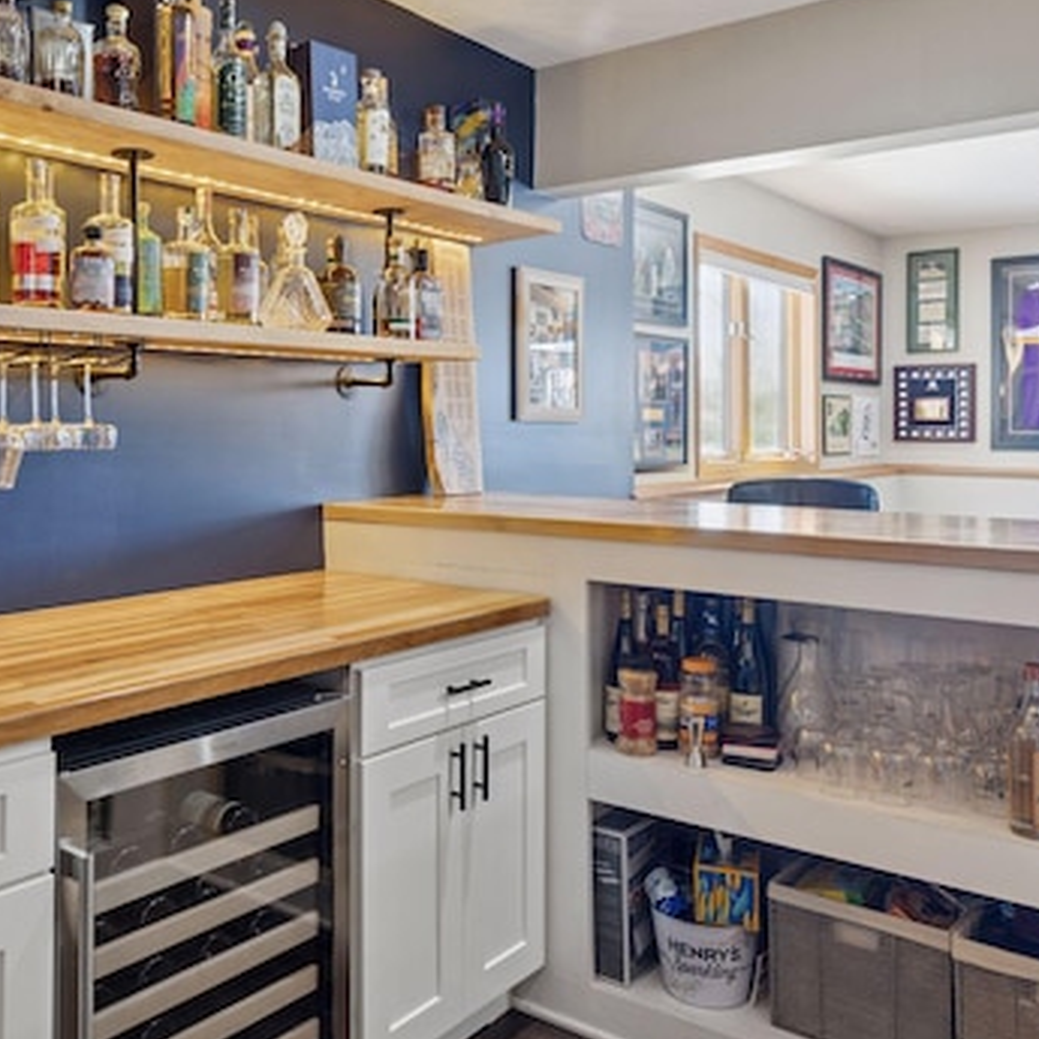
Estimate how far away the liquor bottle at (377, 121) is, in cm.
248.6
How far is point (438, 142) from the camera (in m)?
2.682
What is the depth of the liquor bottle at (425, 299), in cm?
265.4
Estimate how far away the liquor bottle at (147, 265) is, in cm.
204.5
